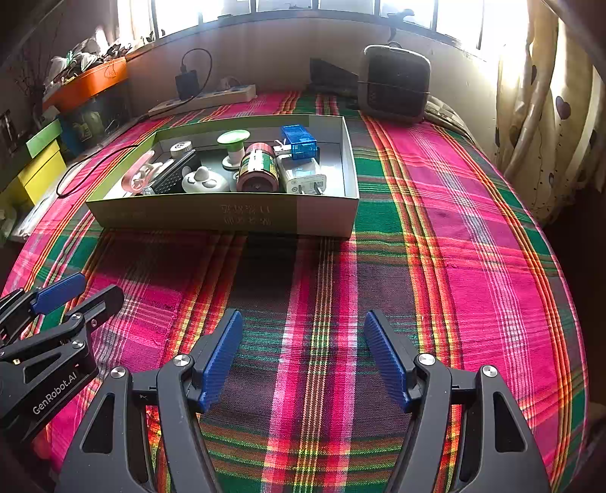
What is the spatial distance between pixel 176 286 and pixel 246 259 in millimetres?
51

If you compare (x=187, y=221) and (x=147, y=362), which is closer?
(x=147, y=362)

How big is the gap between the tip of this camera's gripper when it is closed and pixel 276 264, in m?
0.039

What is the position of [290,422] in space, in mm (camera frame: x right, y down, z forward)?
(-5, 80, 90)

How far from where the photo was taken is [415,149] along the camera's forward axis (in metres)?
0.257

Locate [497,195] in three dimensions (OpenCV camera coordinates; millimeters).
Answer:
(245, -74, 207)

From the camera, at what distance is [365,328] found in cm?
11.5

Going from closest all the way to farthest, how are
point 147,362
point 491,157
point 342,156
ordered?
point 147,362, point 342,156, point 491,157

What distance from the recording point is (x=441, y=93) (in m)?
0.384

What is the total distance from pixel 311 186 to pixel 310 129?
0.102 m

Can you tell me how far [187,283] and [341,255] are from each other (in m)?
0.102

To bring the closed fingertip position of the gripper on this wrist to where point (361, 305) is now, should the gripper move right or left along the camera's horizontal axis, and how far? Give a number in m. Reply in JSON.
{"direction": "right", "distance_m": 0.034}

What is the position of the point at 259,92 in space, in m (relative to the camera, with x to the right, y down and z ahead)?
(-0.099, -0.378, 0.444)

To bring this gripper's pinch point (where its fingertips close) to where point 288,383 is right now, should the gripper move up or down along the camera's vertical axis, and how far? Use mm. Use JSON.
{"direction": "down", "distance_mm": 27}

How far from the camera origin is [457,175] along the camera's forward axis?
0.224 metres

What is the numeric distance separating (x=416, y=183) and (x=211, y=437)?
0.846 ft

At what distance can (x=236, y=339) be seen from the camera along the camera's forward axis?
0.104m

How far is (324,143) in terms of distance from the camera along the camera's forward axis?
0.242m

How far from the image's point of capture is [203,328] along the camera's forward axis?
0.395ft

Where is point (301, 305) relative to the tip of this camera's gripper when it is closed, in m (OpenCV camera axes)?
(-0.001, -0.008, 0.001)

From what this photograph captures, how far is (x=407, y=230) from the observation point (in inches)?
6.49

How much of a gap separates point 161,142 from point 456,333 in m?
0.369

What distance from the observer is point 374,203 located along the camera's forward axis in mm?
183

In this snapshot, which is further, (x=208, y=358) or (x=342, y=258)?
(x=342, y=258)

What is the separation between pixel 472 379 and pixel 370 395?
5.4 centimetres

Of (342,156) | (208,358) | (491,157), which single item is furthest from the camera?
(491,157)

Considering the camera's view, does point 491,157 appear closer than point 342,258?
No
